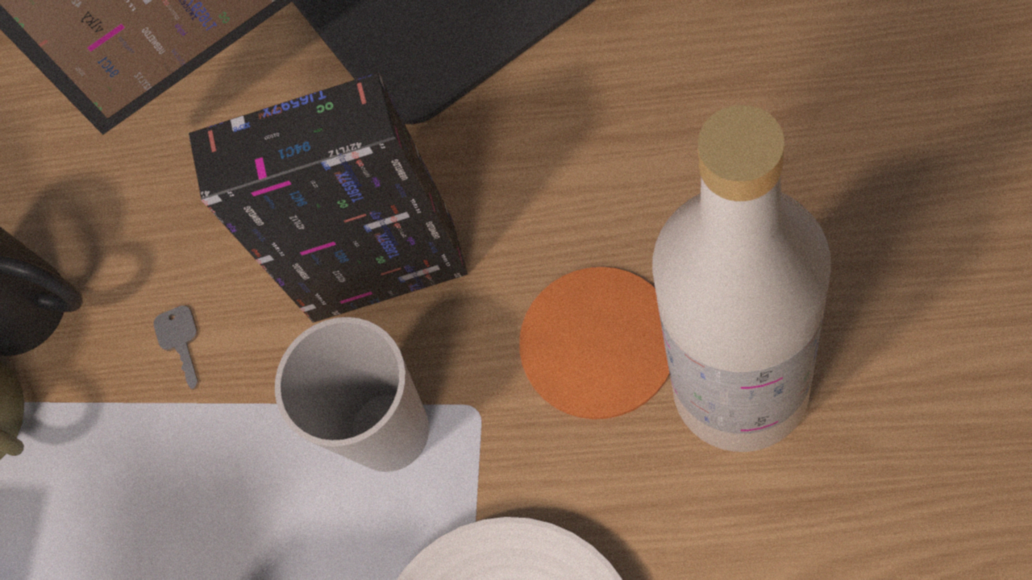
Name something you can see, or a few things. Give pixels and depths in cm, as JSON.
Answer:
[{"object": "coaster", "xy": [595, 343], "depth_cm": 76.2}, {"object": "cup", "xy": [352, 395], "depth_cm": 75.4}]

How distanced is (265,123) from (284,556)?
0.256 meters

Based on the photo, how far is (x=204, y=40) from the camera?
2.540ft

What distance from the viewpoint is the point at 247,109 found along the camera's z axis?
859mm

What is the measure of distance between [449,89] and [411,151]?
156mm

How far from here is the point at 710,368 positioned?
598 millimetres

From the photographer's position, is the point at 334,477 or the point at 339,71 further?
the point at 339,71

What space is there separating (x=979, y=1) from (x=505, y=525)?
16.80 inches

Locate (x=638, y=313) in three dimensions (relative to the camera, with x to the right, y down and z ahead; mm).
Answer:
(70, 14, 764)

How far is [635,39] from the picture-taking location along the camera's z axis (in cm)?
83.2

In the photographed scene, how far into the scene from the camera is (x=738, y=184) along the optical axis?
1.520ft

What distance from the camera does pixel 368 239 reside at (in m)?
0.716

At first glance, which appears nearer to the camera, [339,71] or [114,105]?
[114,105]

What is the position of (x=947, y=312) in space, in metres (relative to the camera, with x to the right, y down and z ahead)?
(0.241, 0.012, 0.740)

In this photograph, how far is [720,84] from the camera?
812 millimetres

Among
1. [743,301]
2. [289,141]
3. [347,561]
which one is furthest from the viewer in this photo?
[347,561]

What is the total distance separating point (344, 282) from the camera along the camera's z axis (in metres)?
0.757

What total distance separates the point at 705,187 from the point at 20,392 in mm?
502
